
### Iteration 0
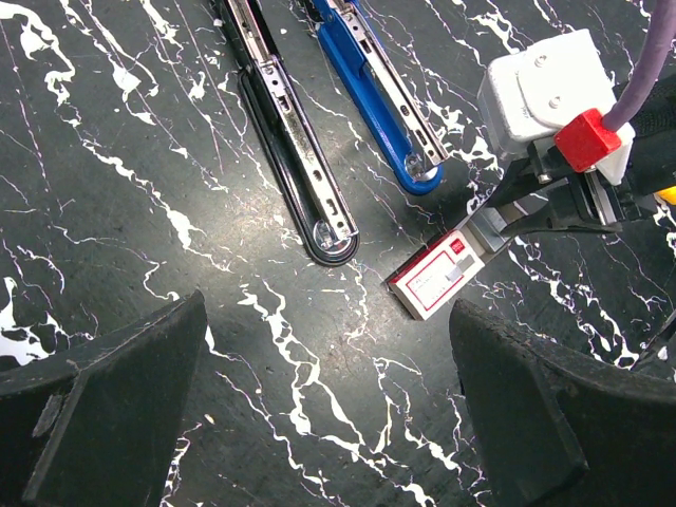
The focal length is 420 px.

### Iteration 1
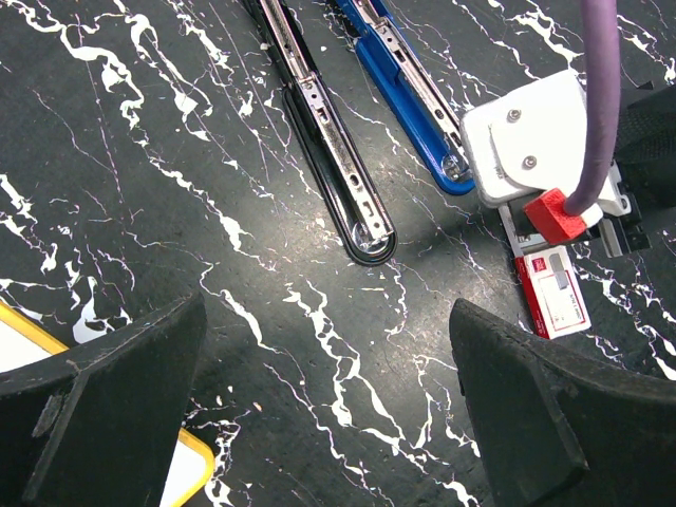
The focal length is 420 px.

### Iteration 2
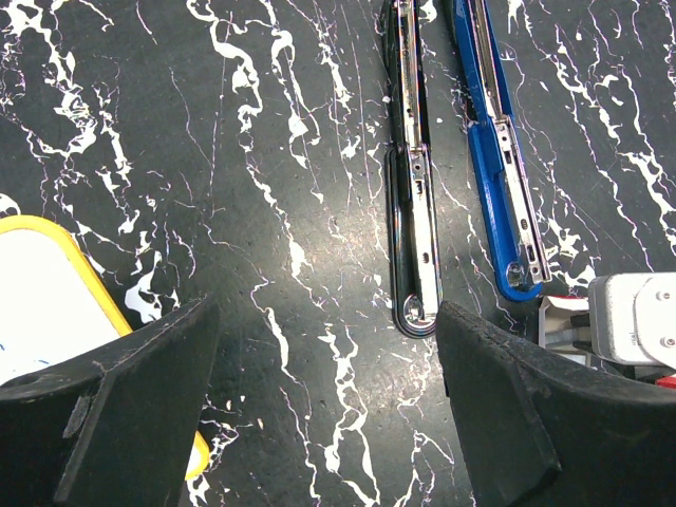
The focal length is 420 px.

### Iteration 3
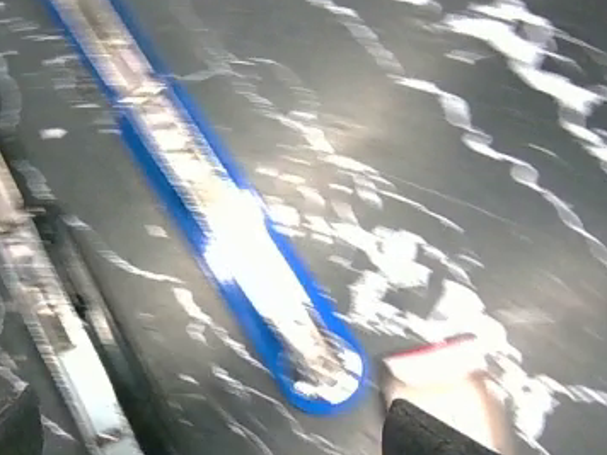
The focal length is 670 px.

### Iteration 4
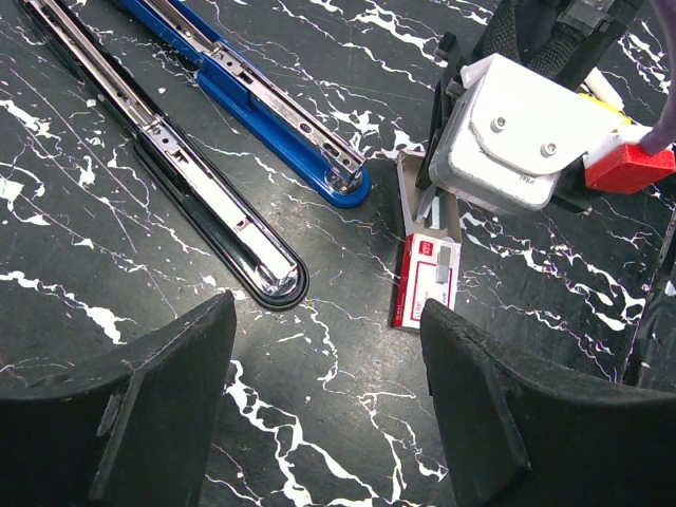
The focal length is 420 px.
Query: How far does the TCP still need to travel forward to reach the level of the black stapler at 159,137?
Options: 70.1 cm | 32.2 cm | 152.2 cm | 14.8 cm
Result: 14.8 cm
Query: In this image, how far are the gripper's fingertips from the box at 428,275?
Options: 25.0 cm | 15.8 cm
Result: 15.8 cm
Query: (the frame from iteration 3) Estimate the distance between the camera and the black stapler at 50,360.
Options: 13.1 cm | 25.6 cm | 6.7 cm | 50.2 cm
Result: 25.6 cm
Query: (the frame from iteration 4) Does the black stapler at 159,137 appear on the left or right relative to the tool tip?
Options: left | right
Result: left
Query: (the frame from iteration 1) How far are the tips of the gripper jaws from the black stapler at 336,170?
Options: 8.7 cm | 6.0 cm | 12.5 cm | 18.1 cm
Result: 18.1 cm
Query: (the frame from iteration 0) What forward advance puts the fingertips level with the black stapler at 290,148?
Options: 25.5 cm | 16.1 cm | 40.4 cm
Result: 16.1 cm
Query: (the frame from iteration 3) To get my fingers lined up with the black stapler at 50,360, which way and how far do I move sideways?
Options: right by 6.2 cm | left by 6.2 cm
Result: left by 6.2 cm
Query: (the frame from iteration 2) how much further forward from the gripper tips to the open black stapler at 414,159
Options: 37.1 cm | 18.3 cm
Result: 18.3 cm
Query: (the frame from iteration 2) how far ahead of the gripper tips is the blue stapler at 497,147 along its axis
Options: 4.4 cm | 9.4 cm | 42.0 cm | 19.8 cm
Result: 19.8 cm
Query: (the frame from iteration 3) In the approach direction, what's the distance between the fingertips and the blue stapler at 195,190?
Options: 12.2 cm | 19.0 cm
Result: 12.2 cm
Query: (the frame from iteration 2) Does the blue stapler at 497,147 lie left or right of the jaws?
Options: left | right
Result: right
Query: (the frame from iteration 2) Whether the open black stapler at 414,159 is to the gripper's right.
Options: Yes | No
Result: Yes
